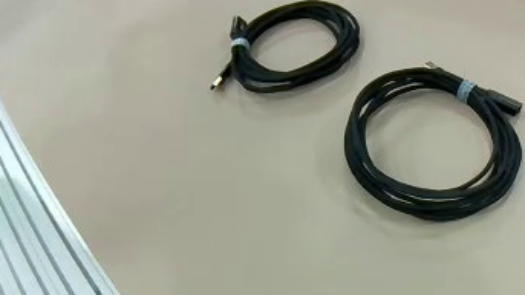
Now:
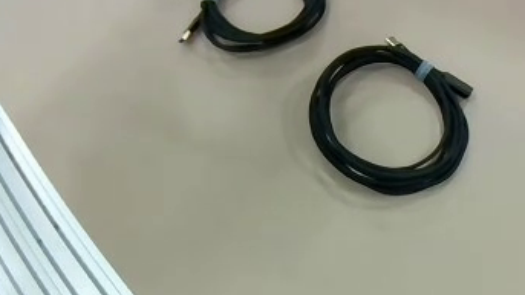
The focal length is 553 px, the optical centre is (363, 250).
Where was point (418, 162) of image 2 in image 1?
[467, 183]
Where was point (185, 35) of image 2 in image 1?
[217, 82]
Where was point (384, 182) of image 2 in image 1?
[430, 207]
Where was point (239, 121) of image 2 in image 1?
[272, 159]
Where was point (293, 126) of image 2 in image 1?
[328, 158]
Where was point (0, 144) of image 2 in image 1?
[46, 213]
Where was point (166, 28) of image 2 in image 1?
[198, 78]
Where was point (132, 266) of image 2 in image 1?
out of view
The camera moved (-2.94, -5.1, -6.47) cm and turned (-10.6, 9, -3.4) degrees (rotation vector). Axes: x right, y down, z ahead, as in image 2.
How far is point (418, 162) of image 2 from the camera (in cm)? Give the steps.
In image 1: (467, 183)
Lens distortion: small
Corrected for the turn = (467, 183) rotated by (10.6, -9, 3.4) degrees = (388, 82)
Parallax in y = 82 - 162 = -80 px
Pixels from centre = 82 - 250 = -168 px
Depth = (focal length * move down - pixels from centre * move ahead) / parallax = (553 * (-5.1) - (-168) * (-6.47)) / (-80) = (-2820.3 - 1086.96) / (-80) = -3907.26 / (-80) = 48.8 cm
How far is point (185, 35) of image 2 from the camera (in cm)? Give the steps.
In image 1: (217, 82)
Lens distortion: too large to triangulate
Depth by eye ~ 52.7 cm
